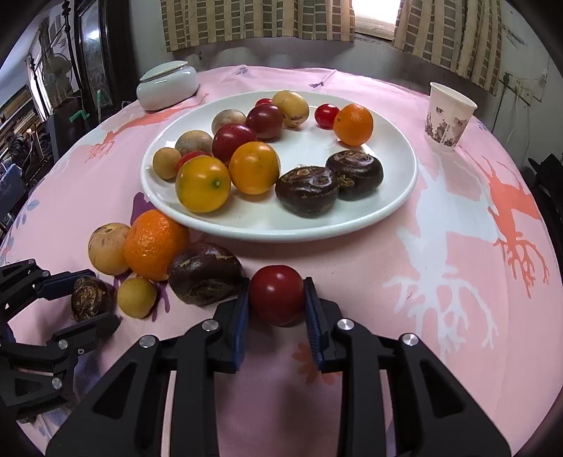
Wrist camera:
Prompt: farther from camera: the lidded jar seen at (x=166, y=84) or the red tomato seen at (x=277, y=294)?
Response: lidded jar

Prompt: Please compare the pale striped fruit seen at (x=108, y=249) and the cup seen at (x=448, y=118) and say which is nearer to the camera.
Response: pale striped fruit

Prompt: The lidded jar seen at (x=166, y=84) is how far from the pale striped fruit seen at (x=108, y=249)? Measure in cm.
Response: 36.2

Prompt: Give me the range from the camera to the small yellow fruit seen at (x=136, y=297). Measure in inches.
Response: 4.1

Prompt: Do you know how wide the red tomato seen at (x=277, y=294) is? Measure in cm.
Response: 2.8

